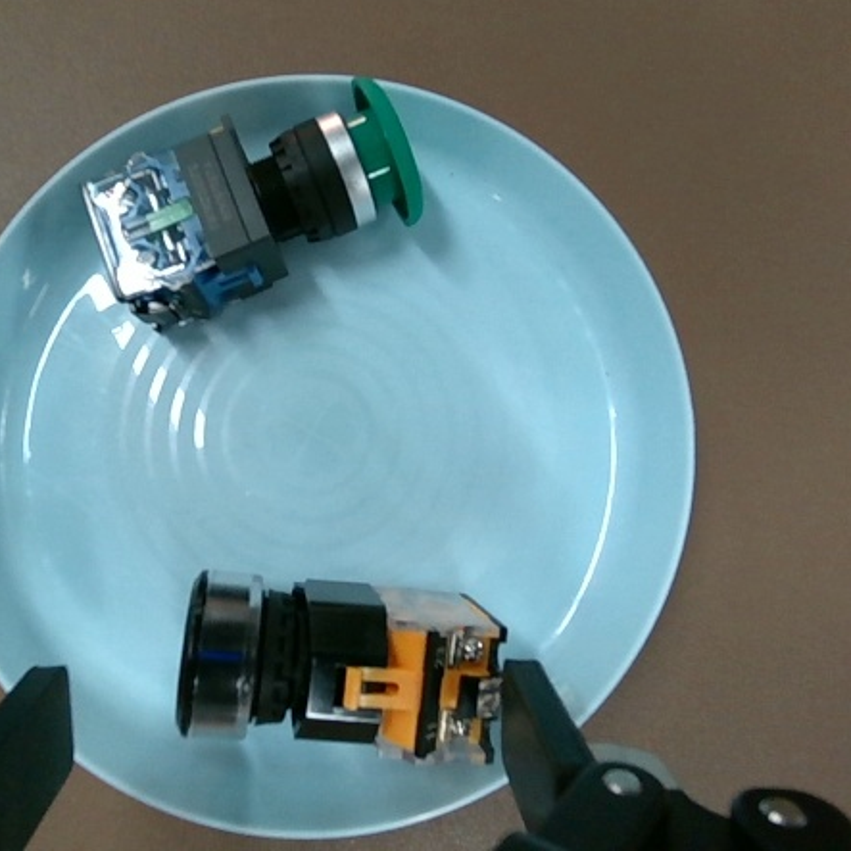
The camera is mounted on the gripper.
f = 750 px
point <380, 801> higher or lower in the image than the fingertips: lower
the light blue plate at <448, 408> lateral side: right
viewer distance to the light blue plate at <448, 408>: 20 centimeters
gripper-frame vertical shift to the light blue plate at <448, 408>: up: 6 centimeters
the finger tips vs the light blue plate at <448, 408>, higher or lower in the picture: lower
